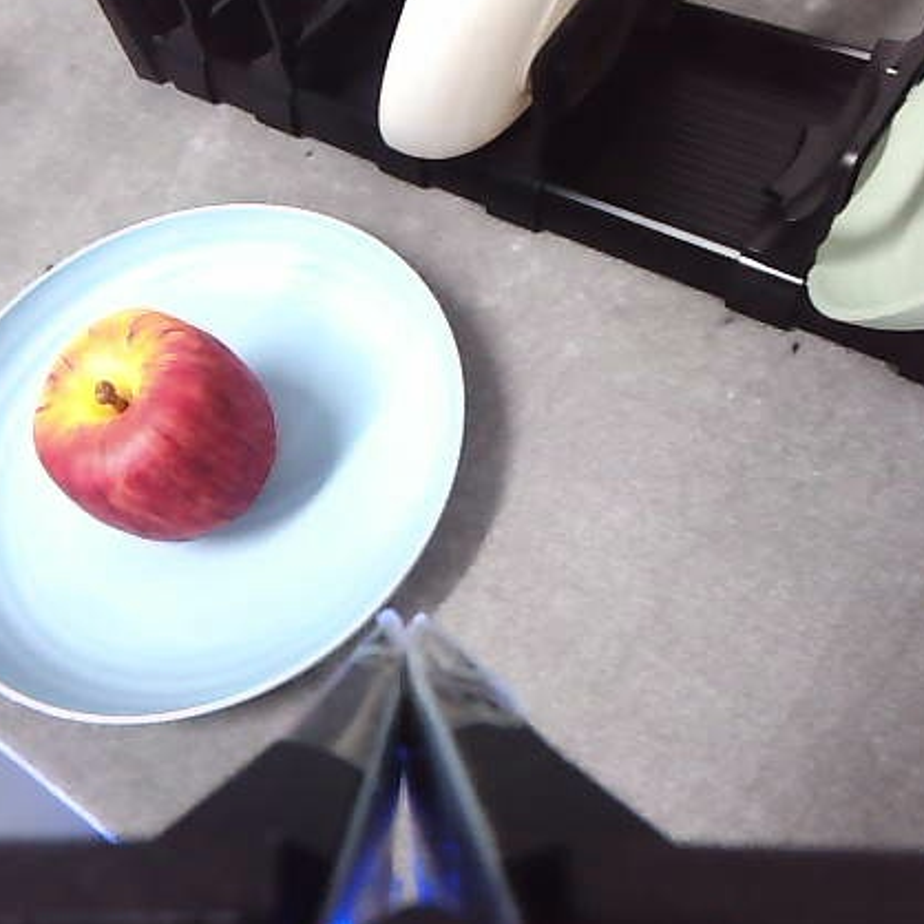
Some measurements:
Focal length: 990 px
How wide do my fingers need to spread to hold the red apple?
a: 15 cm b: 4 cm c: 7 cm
c: 7 cm
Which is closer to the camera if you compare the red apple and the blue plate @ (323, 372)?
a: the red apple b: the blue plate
a: the red apple
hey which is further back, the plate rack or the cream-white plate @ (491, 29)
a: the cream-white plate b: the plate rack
b: the plate rack
